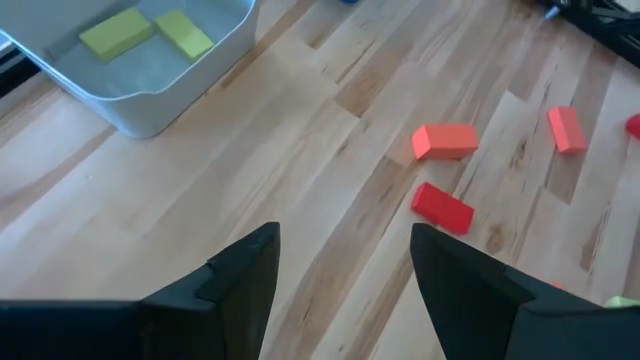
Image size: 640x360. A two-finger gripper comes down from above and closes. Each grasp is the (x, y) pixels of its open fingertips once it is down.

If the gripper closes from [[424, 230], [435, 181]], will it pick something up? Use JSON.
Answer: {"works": true}

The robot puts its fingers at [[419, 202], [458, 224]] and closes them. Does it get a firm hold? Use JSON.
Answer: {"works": false, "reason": "too_narrow"}

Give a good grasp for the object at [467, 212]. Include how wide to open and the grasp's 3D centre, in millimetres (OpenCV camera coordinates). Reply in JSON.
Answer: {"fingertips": [[432, 231], [447, 191]], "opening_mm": 51, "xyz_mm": [124, 29, 342]}

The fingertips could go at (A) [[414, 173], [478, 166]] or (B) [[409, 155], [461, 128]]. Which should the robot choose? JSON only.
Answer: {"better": "B", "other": "slips"}

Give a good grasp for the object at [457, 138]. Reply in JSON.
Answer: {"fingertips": [[422, 119], [431, 174]]}

